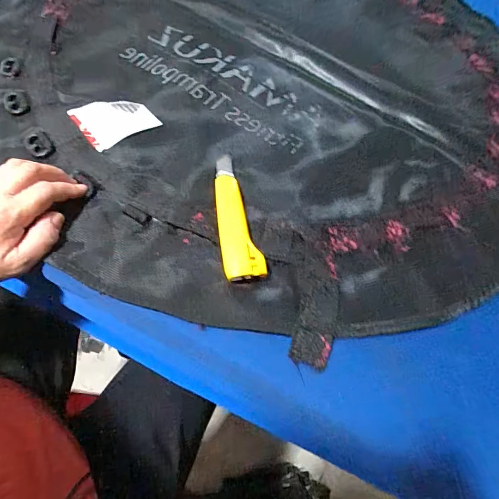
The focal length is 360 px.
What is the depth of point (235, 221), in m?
0.389
